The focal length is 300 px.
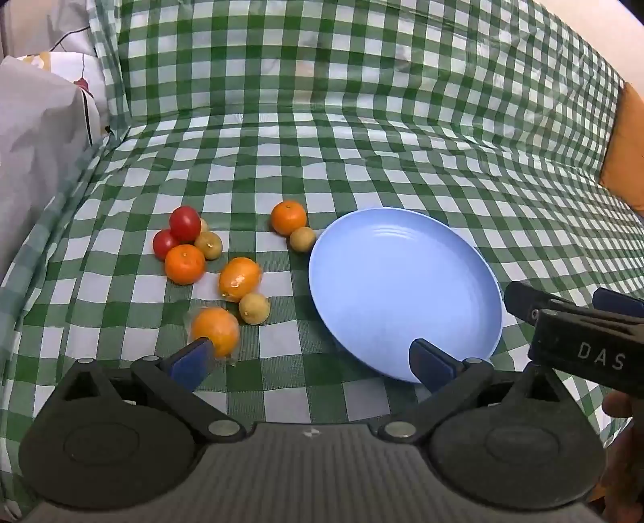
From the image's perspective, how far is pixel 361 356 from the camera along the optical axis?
0.228 meters

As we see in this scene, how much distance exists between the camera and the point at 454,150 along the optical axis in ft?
1.605

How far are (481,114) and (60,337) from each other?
0.821 m

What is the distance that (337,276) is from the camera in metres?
0.280

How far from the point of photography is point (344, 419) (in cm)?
20.6

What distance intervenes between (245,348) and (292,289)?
2.87 inches

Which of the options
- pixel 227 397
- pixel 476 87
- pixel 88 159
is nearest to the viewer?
pixel 227 397

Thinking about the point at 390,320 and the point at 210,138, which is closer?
the point at 390,320

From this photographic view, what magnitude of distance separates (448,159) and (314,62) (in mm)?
299

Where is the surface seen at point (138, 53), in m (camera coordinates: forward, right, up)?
(0.353, -0.308, 0.378)

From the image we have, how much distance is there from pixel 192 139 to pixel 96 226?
0.216 meters

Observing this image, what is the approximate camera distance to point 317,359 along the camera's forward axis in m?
0.235

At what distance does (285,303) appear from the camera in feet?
0.880

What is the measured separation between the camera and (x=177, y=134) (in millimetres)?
427

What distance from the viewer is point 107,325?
0.725ft

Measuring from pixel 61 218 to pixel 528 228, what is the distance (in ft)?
2.224

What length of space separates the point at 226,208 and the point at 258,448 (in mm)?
316

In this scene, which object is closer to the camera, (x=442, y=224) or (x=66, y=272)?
(x=66, y=272)

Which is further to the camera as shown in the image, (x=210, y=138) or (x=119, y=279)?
(x=210, y=138)

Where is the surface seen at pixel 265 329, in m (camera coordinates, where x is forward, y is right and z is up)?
(0.248, -0.042, -0.052)

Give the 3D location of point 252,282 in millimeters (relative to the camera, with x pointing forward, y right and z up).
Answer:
(256, -53, -12)

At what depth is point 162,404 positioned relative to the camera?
0.067 meters

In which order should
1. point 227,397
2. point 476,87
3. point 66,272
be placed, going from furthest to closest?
1. point 476,87
2. point 66,272
3. point 227,397
